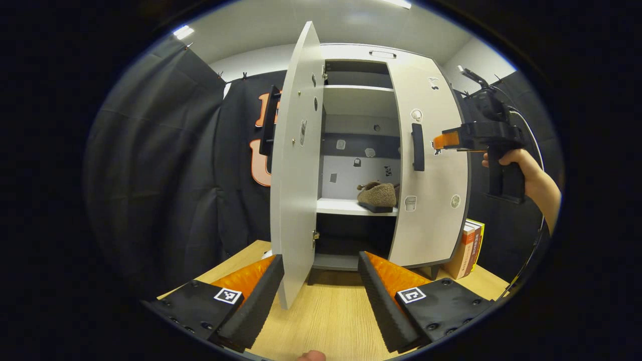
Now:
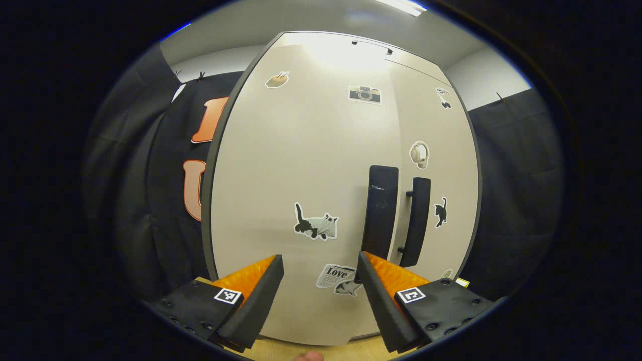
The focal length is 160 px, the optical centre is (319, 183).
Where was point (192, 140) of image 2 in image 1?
[256, 125]
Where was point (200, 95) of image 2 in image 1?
[251, 90]
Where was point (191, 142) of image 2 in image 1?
[255, 126]
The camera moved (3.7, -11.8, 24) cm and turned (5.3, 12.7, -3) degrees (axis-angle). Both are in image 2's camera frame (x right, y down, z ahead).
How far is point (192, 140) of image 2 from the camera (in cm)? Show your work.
In image 1: (256, 125)
Lens distortion: too large to triangulate
Depth by eye ≈ 53.5 cm
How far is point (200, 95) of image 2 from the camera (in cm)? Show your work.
In image 1: (251, 90)
Lens distortion: too large to triangulate
Depth by eye ≈ 53.4 cm
